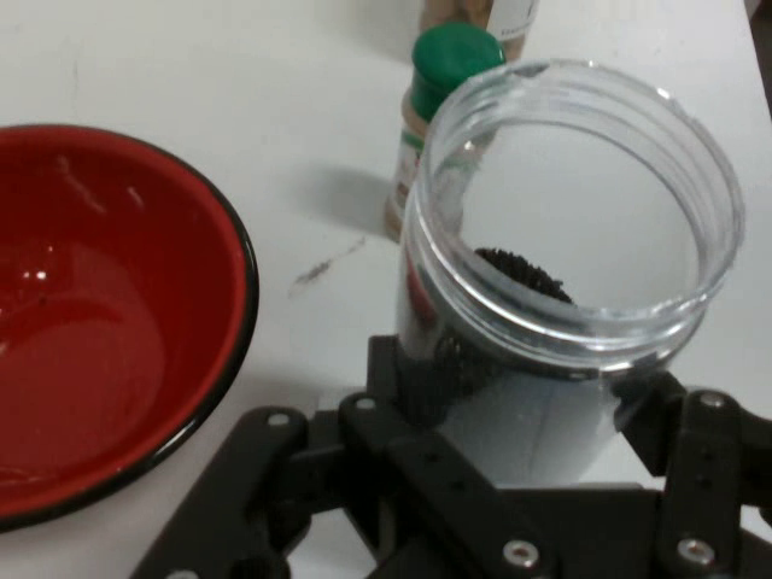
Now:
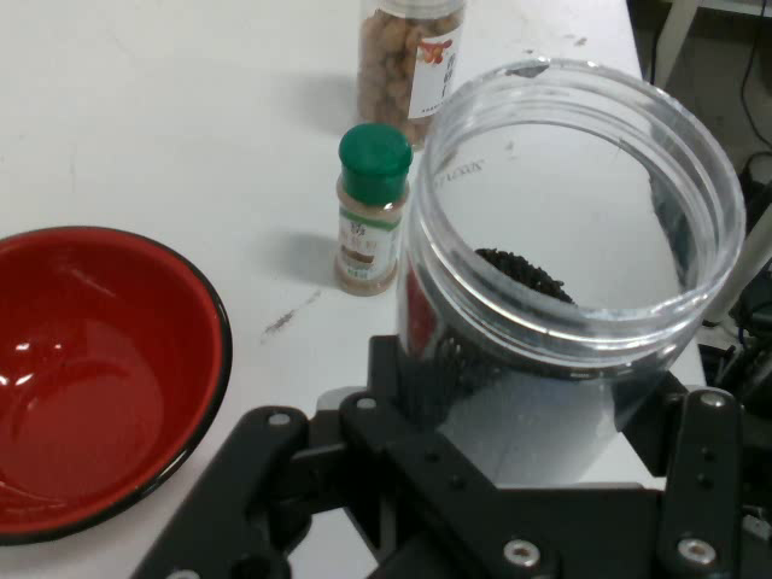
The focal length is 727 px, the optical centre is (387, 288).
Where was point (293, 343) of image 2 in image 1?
[329, 298]
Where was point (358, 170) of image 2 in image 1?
[435, 79]
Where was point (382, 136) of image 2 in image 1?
[469, 39]
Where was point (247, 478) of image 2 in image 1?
on the gripper
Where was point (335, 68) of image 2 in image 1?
out of view
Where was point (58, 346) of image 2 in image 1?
[38, 276]
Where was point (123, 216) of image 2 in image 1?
[132, 130]
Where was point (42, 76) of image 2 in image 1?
out of view
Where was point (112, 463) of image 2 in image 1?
[95, 429]
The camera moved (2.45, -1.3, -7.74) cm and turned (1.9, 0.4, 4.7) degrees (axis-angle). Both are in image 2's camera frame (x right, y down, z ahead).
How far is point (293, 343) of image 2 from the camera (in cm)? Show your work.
In image 1: (329, 298)
Lens distortion: small
Without the rotation = (329, 298) rotated by (-1.9, -0.4, -4.7) degrees = (326, 327)
Parallax in x = 326 - 293 = 33 px
Pixels from centre = 326 - 387 = -61 px
Depth = (focal length · move right - pixels from centre · move ahead) / parallax = (727 · 2.45 - (-61) · (-7.74)) / 33 = (1781.15 - 472.14) / 33 = 1309.01 / 33 = 39.7 cm
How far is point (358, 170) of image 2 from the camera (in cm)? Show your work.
In image 1: (435, 79)
Lens distortion: small
Without the rotation = (435, 79) rotated by (-1.9, -0.4, -4.7) degrees = (413, 102)
Parallax in y = 102 - 170 = -68 px
Pixels from centre = 102 - 288 = -186 px
Depth = (focal length · move down - pixels from centre · move ahead) / parallax = (727 · (-1.3) - (-186) · (-7.74)) / (-68) = (-945.1 - 1439.64) / (-68) = -2384.74 / (-68) = 35.1 cm
